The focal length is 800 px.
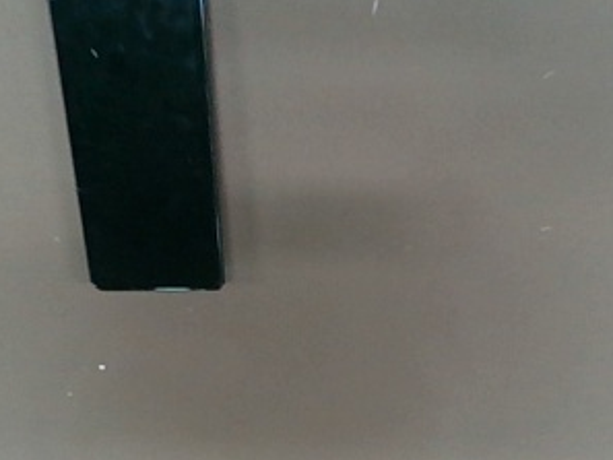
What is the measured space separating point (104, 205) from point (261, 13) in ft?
0.412

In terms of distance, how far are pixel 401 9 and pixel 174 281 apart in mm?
181

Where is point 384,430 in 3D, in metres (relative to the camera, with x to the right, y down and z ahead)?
(0.047, 0.121, 0.476)

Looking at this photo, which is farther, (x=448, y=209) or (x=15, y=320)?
(x=15, y=320)

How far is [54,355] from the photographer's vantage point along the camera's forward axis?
1.510 ft

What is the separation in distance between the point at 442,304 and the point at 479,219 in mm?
53

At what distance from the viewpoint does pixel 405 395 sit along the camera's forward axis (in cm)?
46.6

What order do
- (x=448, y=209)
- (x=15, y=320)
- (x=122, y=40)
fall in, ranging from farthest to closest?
(x=15, y=320) → (x=448, y=209) → (x=122, y=40)

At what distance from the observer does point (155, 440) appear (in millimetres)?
483

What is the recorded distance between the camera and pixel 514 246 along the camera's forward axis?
0.427 metres

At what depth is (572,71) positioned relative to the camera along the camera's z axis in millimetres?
390

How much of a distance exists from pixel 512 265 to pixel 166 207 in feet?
0.612

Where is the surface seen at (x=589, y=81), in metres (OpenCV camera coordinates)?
(0.137, -0.072, 0.392)

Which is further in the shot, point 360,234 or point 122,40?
point 360,234

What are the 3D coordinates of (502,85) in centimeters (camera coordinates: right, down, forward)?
(9.5, -7.0, 39.3)

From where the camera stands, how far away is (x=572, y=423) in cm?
47.2

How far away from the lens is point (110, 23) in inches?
14.74

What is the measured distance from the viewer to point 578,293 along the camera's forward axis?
1.437 feet

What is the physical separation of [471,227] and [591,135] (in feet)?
0.246

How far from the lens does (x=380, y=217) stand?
0.422m

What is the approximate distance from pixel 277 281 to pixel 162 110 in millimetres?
113

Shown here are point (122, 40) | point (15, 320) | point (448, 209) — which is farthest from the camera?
point (15, 320)

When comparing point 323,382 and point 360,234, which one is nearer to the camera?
point 360,234
